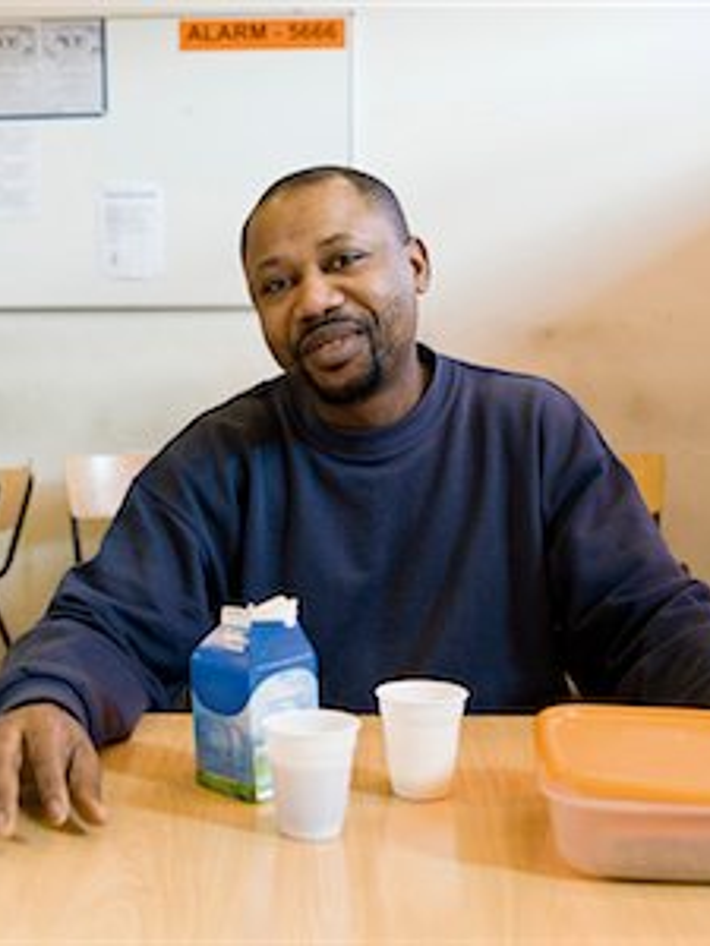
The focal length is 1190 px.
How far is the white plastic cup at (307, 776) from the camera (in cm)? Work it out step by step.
Edge pixels: (312, 709), (312, 841)
True size ≈ 9.9 cm
Size in the image = 841 - 709 = 132 px
Distance from the camera = focal length * true size / size in the image = 1190 * 9.9 / 132 = 89.2 cm
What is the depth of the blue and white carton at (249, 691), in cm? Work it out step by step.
Edge pixels: (249, 604), (265, 801)
True size ≈ 16.3 cm
Size in the image = sqrt((265 - 249)^2 + (801 - 604)^2) = 198 px
Distance from the camera = focal length * true size / size in the image = 1190 * 16.3 / 198 = 98.0 cm
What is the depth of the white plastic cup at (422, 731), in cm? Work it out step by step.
Edge pixels: (421, 678), (421, 800)
True size ≈ 10.0 cm
Size in the image = 800 - 678 = 122 px
Distance from the camera = focal length * true size / size in the image = 1190 * 10.0 / 122 = 97.5 cm
